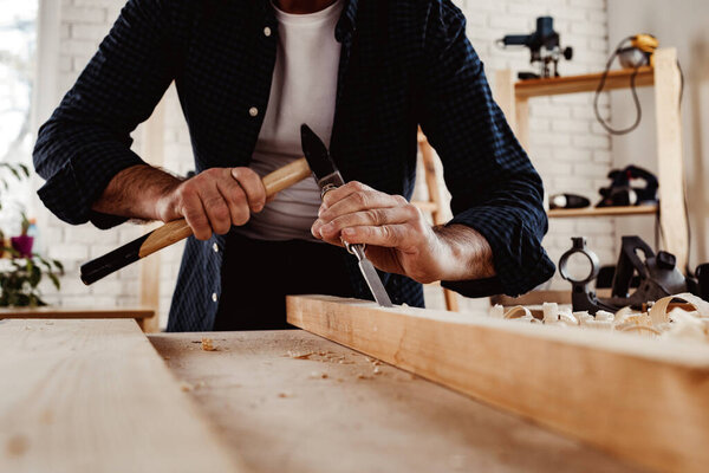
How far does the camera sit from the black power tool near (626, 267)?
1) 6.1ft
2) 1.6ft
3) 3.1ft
1
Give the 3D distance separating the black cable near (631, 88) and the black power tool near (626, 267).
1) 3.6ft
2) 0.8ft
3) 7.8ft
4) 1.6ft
1
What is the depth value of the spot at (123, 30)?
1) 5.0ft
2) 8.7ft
1
